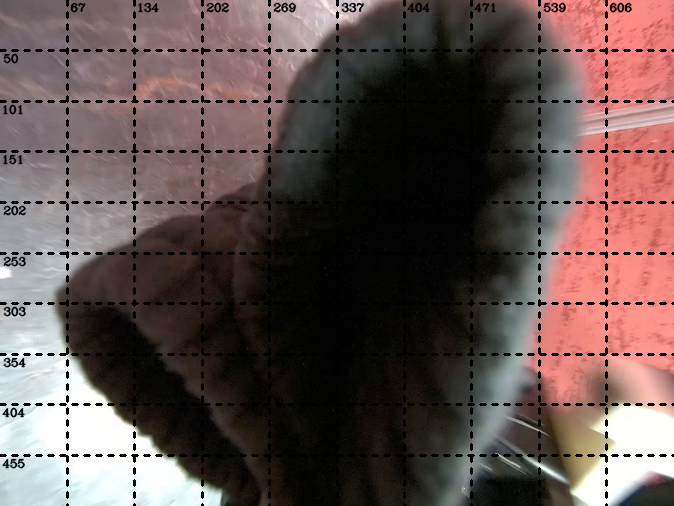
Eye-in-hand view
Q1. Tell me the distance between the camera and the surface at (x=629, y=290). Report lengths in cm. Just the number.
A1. 65.5

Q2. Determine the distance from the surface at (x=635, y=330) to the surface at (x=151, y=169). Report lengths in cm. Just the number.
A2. 89.1

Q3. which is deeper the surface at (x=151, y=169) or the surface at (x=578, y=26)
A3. surface at (x=578, y=26)

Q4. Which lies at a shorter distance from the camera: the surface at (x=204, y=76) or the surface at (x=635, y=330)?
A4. surface at (x=204, y=76)

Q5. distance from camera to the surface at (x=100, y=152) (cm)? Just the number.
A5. 16.1

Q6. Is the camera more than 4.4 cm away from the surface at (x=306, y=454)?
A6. yes

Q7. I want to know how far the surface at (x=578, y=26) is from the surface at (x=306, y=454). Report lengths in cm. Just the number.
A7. 66.7

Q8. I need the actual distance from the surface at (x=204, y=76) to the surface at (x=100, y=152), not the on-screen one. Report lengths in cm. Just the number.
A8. 8.7

